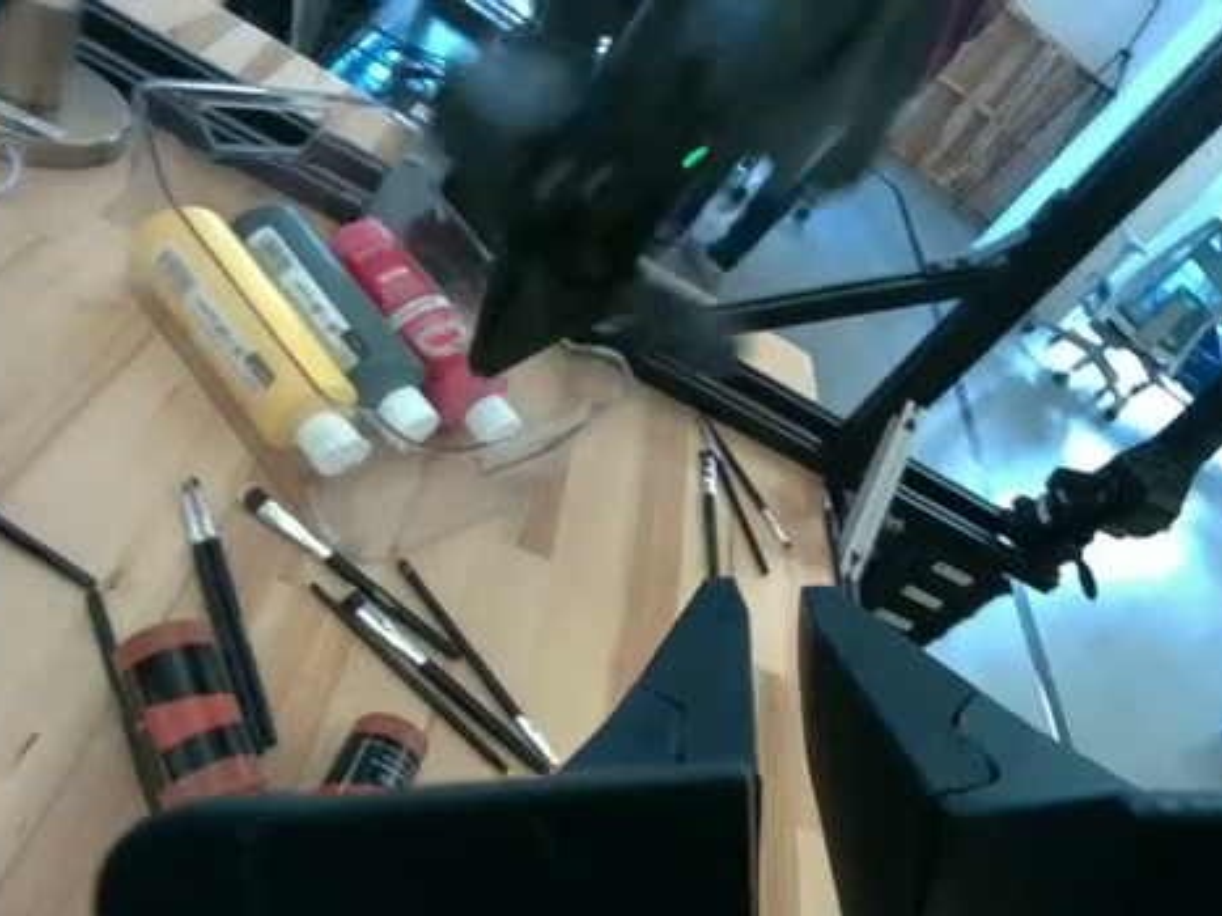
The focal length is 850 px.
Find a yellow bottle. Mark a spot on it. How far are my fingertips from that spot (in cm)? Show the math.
Where the fingertips would meet: at (800, 627), depth ≈ 11.0 cm
Yellow bottle: at (255, 341), depth ≈ 43.6 cm
Ahead = object depth - fingertip depth = 43.6 - 11.0 = 32.6 cm
Right of the fingertips ≈ -25.2 cm
Down from the fingertips ≈ -9.0 cm
Total distance = sqrt(ahead^2 + right^2 + down^2) = sqrt(32.6^2 + (-25.2)^2 + (-9.0)^2) = 42.2 cm
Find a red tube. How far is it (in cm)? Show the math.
Pixel: (383, 265)
Edges: (359, 220), (497, 440)
Span in the image = sqrt((497 - 359)^2 + (440 - 220)^2) = 260 px
Physical span ≈ 16.3 cm
Depth = focal length * physical span / span in the image = 850 * 16.3 / 260 = 53.3 cm
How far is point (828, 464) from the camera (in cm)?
74.4
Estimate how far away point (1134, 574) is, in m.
3.31
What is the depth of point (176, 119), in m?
0.55
